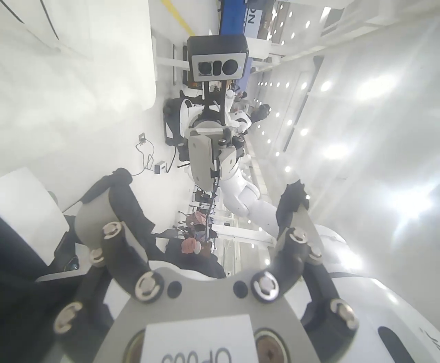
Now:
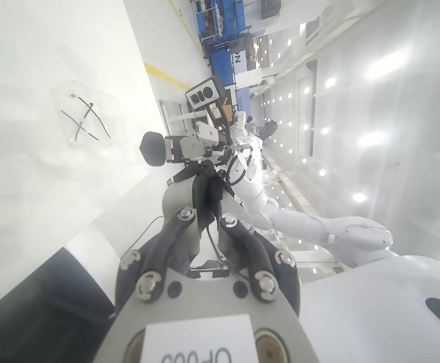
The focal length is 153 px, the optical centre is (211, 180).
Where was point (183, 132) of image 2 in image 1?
[170, 82]
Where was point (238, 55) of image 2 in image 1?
[253, 14]
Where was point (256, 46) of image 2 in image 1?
[274, 13]
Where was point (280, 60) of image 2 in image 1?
[292, 41]
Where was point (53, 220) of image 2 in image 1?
out of view
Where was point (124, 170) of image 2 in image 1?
[79, 103]
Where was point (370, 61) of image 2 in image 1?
[365, 78]
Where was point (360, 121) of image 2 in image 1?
[334, 133]
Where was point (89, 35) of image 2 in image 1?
out of view
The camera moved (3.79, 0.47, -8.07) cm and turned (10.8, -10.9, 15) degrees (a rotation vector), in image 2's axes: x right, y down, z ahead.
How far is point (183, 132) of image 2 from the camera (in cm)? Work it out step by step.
Match in image 1: (170, 82)
Lens distortion: small
Without the rotation = (170, 82) rotated by (-10.8, 10.9, -15) degrees = (185, 130)
Parallax in x = 185 - 183 = 2 px, too small to triangulate
Depth by eye: about 256.9 cm
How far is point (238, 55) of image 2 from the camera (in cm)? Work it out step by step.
Match in image 1: (253, 14)
Lens distortion: small
Without the rotation = (253, 14) rotated by (-10.8, 10.9, -15) degrees = (239, 54)
Parallax in x = 239 - 238 = 1 px, too small to triangulate
Depth by eye: about 504.2 cm
